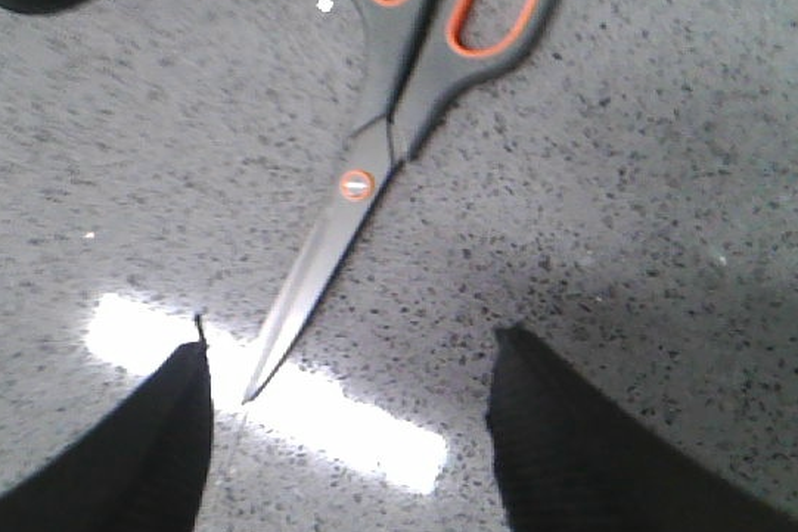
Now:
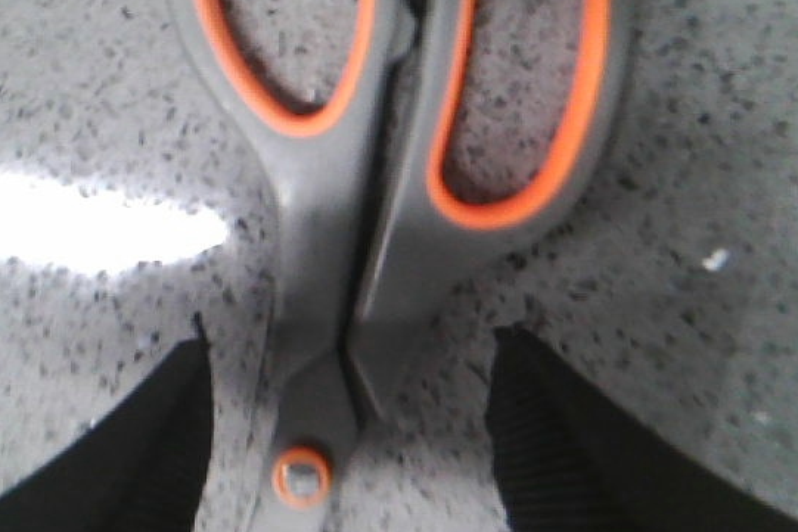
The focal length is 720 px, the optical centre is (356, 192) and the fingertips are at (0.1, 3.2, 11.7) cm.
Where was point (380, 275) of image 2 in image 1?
[415, 78]
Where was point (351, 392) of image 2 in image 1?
[389, 141]
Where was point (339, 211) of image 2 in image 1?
[399, 47]
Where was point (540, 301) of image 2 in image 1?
[503, 116]
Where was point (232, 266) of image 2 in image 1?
[339, 82]
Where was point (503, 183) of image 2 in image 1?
[488, 44]
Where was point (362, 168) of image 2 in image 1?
[414, 28]
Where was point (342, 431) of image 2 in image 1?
[381, 161]
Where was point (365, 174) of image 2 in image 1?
[415, 34]
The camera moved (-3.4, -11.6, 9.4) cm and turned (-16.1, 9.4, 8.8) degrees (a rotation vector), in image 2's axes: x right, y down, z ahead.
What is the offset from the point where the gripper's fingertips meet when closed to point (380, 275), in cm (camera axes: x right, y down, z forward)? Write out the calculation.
Same point in image 1: (415, 78)
Lens distortion: small
Corrected for the turn = (415, 78) rotated by (16.1, -9.4, -8.8) degrees = (260, -145)
Shift in y = -145 - 275 = -420 px
Pixels from centre = -145 - 192 = -337 px
Depth = (focal length · move down - pixels from centre · move ahead) / shift = (720 · (-11.6) - (-337) · 9.4) / (-420) = (-8352 - (-3167.8)) / (-420) = -5184.2 / (-420) = 12.3 cm
Right of the camera = (x - centre x) · depth / focal length = (380 - 356) · 12.3 / 720 = 0.4 cm
Down from the camera = (y - centre y) · depth / focal length = (275 - 192) · 12.3 / 720 = 1.4 cm
From the fingertips = (right, down, depth) - fingertips = (0.4, 1.4, 12.3) - (0.1, 3.2, 11.7) = (0.3, -1.8, 0.6) cm
Between the fingers? maybe
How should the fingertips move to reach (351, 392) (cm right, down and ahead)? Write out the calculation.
Same point in image 1: (389, 141)
Lens distortion: small
Corrected for the turn = (389, 141) rotated by (16.1, -9.4, -8.8) degrees = (243, -68)
Shift in y = -68 - 392 = -460 px
Pixels from centre = -68 - 192 = -260 px
Depth = (focal length · move down - pixels from centre · move ahead) / shift = (720 · (-11.6) - (-260) · 9.4) / (-460) = (-8352 - (-2444)) / (-460) = -5908 / (-460) = 12.8 cm
Right of the camera = (x - centre x) · depth / focal length = (351 - 356) · 12.8 / 720 = -0.1 cm
Down from the camera = (y - centre y) · depth / focal length = (392 - 192) · 12.8 / 720 = 3.6 cm
From the fingertips = (right, down, depth) - fingertips = (-0.1, 3.6, 12.8) - (0.1, 3.2, 11.7) = (-0.2, 0.4, 1.1) cm
Between the fingers? maybe
